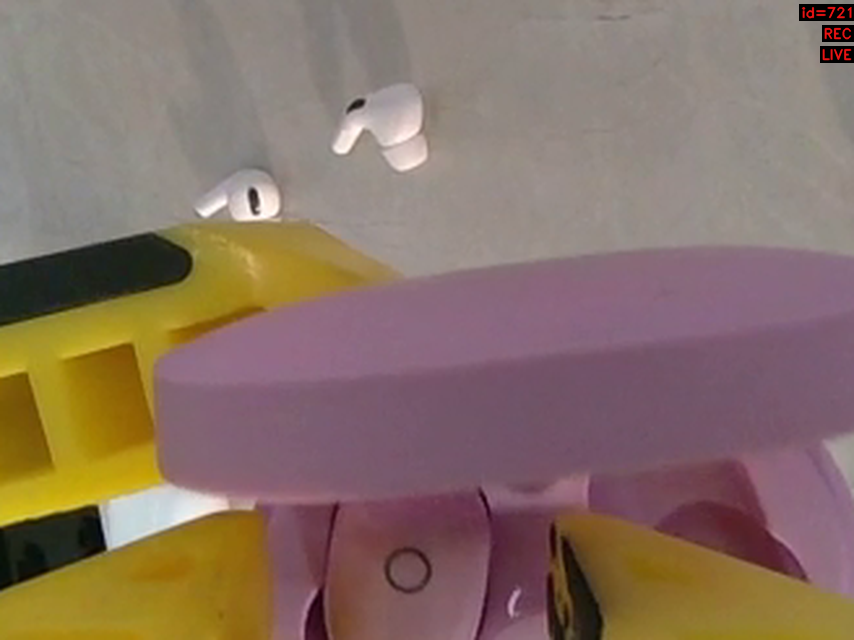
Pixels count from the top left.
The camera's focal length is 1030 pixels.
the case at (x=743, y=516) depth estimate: 3.8 inches
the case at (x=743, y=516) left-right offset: Right 1.2 inches
